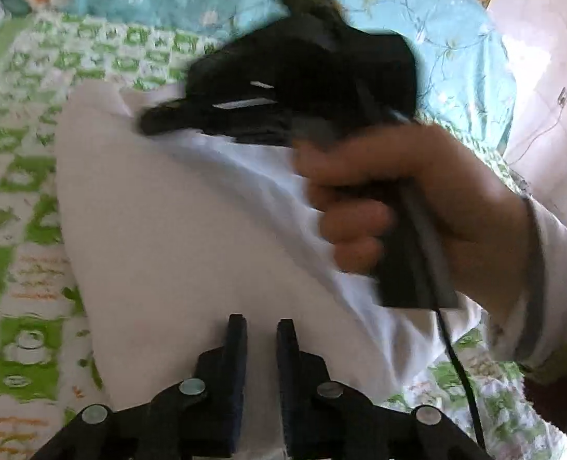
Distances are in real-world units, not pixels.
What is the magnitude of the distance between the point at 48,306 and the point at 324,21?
0.663ft

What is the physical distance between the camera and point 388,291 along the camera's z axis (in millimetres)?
135

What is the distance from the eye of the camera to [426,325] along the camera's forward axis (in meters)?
0.194

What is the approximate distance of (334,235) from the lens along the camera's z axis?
14.3cm

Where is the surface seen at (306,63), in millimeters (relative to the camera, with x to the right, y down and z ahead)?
(12, -76, 132)

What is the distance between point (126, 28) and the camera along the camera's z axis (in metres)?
0.401

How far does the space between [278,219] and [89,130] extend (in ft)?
0.434

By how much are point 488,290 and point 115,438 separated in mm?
152

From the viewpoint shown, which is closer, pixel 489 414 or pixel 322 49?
pixel 322 49

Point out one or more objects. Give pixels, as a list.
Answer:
- white garment [174, 228]

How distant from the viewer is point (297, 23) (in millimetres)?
124

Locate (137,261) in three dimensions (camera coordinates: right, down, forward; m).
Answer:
(-0.063, 0.013, 0.127)

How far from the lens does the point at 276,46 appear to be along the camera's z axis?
128mm

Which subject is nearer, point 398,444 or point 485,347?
point 398,444

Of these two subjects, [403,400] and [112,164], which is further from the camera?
[403,400]

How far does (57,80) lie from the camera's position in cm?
28.8

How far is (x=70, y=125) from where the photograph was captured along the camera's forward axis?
171mm

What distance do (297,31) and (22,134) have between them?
254 mm
